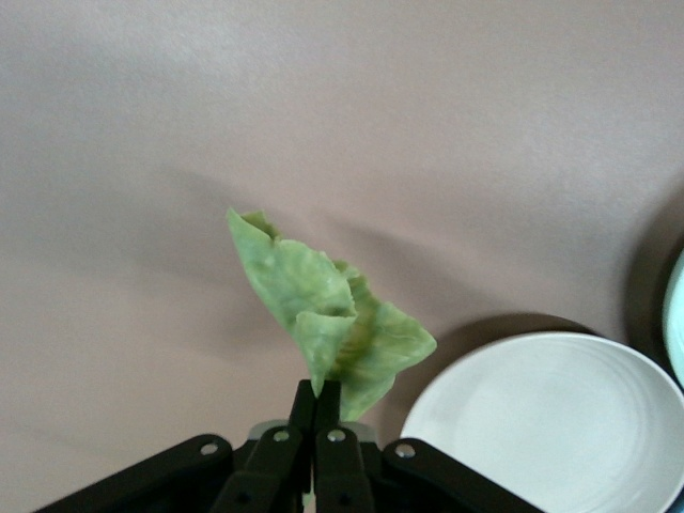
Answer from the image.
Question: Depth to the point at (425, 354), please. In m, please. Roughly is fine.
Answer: 0.16

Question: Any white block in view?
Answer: no

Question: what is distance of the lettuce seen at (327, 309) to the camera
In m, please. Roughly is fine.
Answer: 0.15

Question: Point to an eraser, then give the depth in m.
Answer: not in this picture

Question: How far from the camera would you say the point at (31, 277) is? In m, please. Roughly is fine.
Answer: 0.30

